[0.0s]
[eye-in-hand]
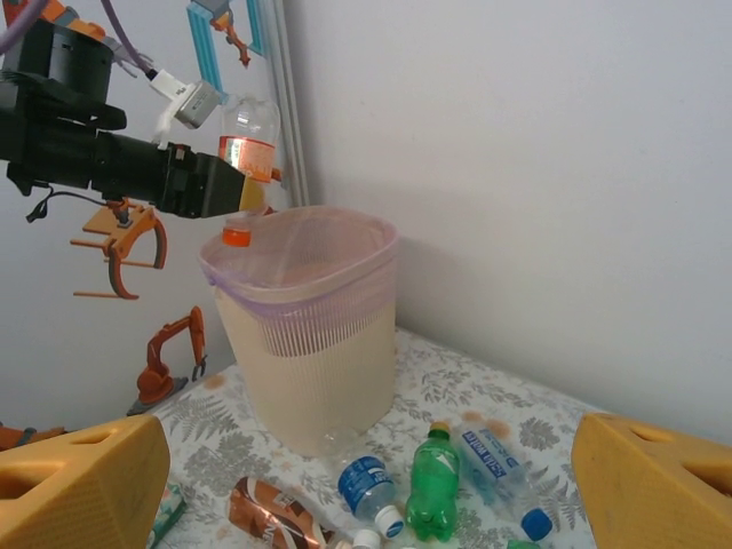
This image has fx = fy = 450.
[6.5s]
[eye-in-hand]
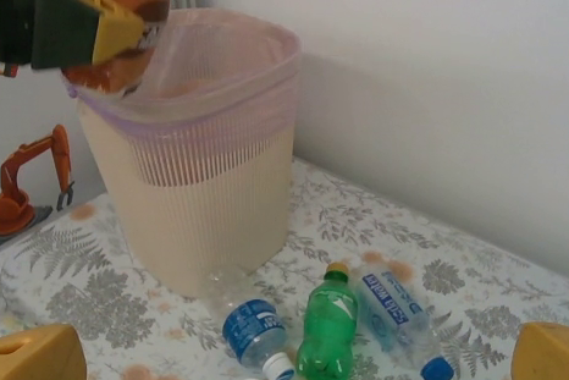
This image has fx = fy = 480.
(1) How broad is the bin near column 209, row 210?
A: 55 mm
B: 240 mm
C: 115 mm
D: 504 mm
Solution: B
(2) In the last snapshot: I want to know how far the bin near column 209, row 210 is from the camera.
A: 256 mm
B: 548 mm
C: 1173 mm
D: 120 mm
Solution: B
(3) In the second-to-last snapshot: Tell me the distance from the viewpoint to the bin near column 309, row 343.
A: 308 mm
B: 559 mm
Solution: B
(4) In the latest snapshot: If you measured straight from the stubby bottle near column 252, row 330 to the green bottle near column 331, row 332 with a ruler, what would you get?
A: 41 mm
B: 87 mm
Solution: B
